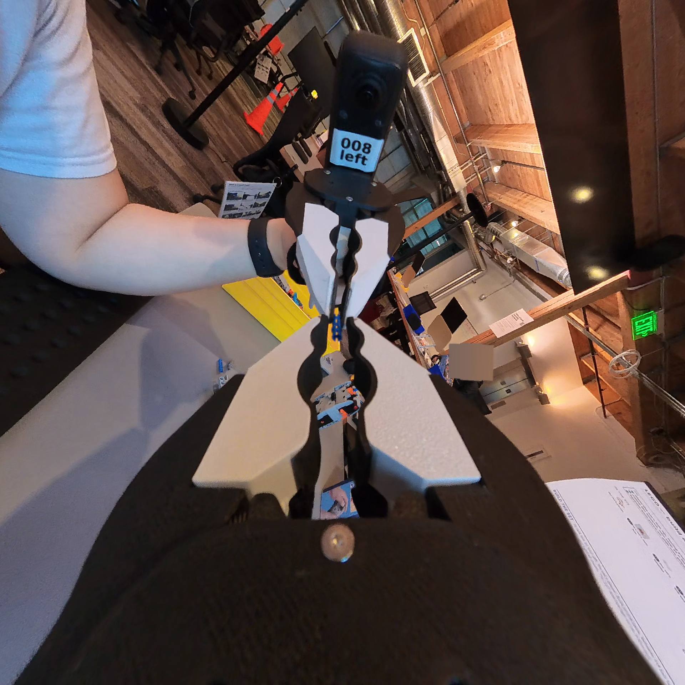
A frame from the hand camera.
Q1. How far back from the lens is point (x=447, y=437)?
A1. 7.4 cm.

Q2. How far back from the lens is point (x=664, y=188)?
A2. 257.1 cm.

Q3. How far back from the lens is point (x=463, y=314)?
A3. 253.2 cm.

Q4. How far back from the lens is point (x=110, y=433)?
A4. 29.9 cm.

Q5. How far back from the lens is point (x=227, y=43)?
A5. 280.1 cm.

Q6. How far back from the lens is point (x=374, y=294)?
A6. 367.1 cm.

